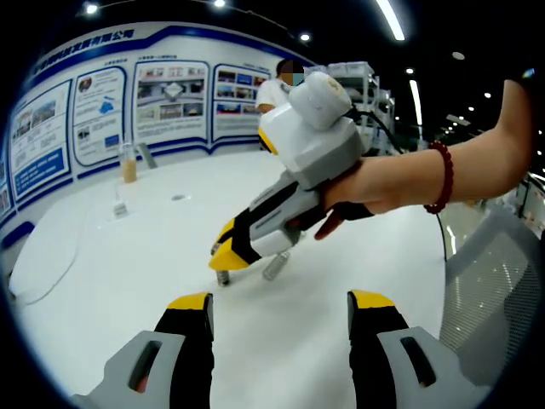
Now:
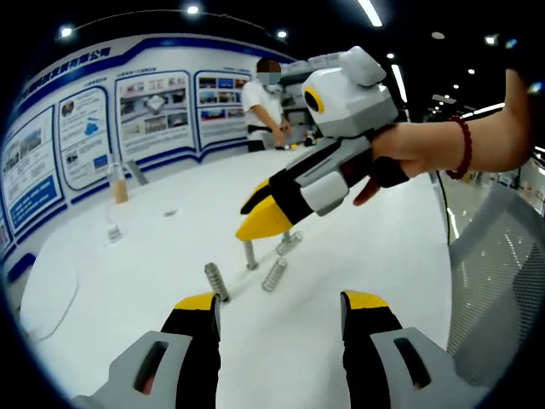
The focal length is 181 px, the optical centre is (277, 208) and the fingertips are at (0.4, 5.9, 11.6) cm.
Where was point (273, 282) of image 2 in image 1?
[274, 272]
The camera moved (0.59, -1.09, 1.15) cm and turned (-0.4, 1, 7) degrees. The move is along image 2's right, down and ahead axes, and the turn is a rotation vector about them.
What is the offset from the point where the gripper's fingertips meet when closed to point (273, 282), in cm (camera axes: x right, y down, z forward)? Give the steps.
Match in image 1: (274, 272)
Lens distortion: too large to triangulate
Estimated depth ~ 21.1 cm
Right of the camera ~ -0.4 cm
Down from the camera ~ 9.2 cm
From the fingertips = (right, down, depth) - fingertips = (-0.4, 9.2, 21.1) - (0.4, 5.9, 11.6) = (-0.8, 3.3, 9.5) cm
Would closing now pinch that exact spot? no
